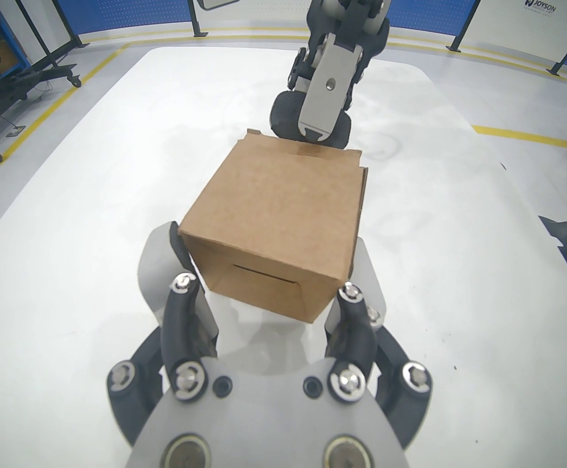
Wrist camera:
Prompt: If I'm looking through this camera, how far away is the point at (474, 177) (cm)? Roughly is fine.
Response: Estimated at 25 cm.

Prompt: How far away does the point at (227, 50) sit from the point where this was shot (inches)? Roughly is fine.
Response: About 17 in from the camera.

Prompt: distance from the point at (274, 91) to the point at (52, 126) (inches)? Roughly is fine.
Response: I'd say 77 in.

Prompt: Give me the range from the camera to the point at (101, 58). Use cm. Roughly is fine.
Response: The depth is 202 cm.

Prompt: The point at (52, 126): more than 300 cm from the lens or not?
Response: no

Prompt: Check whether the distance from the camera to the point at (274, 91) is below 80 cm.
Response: yes

